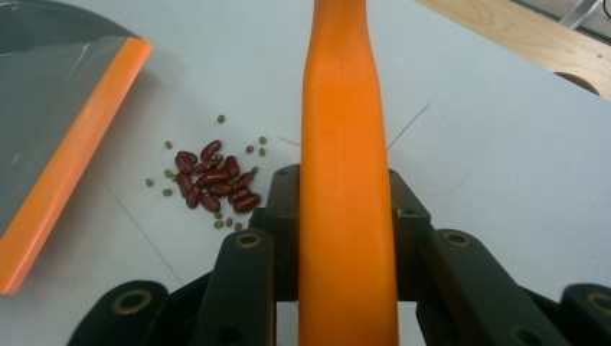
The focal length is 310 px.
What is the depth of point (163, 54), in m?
0.25
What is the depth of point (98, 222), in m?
0.19
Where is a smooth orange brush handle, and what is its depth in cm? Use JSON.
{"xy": [346, 245], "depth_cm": 7.4}
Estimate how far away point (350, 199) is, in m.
0.08
